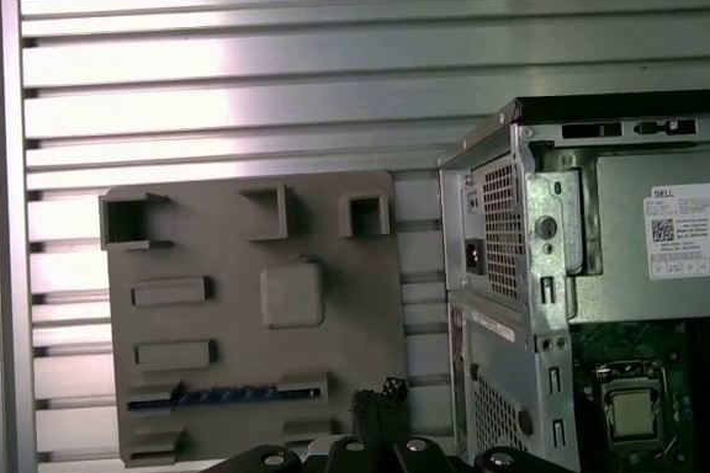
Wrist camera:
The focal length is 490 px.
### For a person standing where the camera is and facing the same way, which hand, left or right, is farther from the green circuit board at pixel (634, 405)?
left

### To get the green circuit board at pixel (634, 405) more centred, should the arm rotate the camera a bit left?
no

